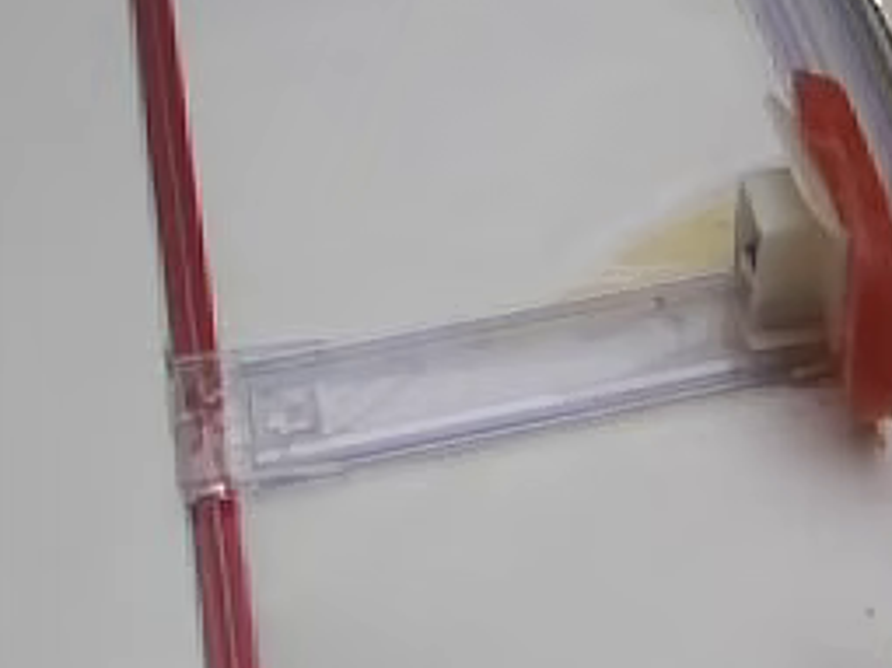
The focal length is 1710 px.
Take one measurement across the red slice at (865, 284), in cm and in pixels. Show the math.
Actual size ≈ 8.0 cm
Opposite edges: (831, 77), (887, 419)
Size in pixels = sqrt((887 - 831)^2 + (419 - 77)^2) = 347 px
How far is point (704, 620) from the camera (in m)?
0.369
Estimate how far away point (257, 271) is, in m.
0.424
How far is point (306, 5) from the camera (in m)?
0.476
